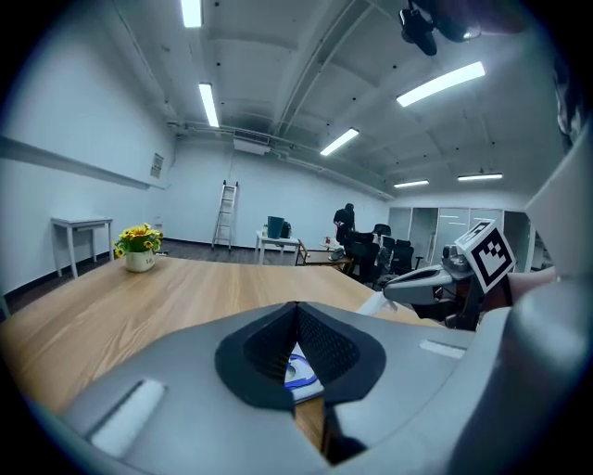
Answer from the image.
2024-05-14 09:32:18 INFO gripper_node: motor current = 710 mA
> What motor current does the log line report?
The log line reports a motor current of 710 mA.
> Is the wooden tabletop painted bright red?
No, it's light brown.
> What's the distance between the surface at 271,183 and the surface at 178,292 in feet?
13 feet
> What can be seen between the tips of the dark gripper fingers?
Something white with blue markings
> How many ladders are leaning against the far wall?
There is one ladder against the far wall.
